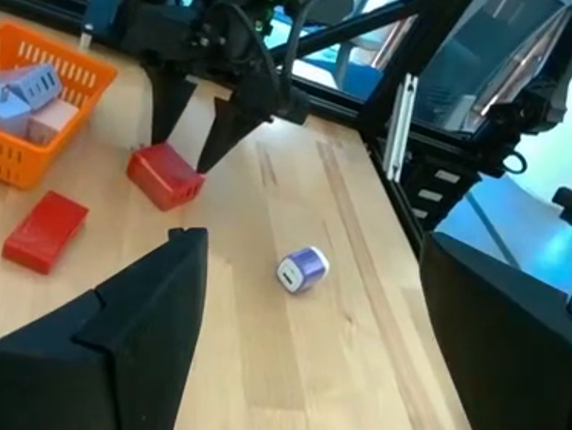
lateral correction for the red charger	Left.
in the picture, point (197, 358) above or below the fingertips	Below.
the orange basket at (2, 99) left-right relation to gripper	Left.
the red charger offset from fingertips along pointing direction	32.0cm.
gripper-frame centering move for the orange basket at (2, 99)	21.2cm to the left, then 2.5cm down.
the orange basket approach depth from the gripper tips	27.2cm.
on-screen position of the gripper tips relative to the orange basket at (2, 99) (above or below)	Below.
